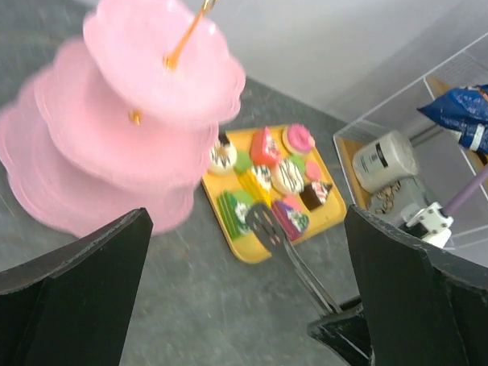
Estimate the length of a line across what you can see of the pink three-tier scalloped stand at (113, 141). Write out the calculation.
Actual size ≈ 28.9 cm
Opposite edges: (41, 222), (215, 27)
Size in pixels = √((215 − 41)² + (222 − 27)²) = 261 px
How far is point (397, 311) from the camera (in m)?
0.10
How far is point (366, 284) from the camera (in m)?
0.12
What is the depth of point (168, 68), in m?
0.33
